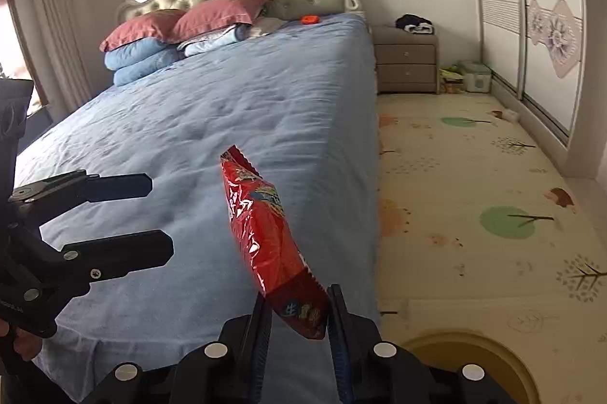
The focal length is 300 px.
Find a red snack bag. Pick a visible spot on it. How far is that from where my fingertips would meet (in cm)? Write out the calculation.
Where the fingertips would meet: pixel (298, 303), depth ≈ 12.9 cm
Red snack bag: pixel (264, 230), depth ≈ 10.6 cm
Forward = object depth - fingertip depth = 10.6 - 12.9 = -2.3 cm
Right of the fingertips ≈ -1.3 cm
Down from the fingertips ≈ -3.3 cm
Distance = √(forward² + right² + down²) = √((-2.3)² + (-1.3)² + (-3.3)²) = 4.2 cm
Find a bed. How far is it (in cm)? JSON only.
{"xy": [273, 100], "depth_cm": 44.3}
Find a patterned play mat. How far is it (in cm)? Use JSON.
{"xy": [490, 196], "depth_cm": 88.3}
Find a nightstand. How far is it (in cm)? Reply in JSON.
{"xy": [406, 59], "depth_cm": 152.4}
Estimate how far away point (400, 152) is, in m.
1.178
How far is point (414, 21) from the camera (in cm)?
142.9
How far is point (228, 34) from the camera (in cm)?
145.3
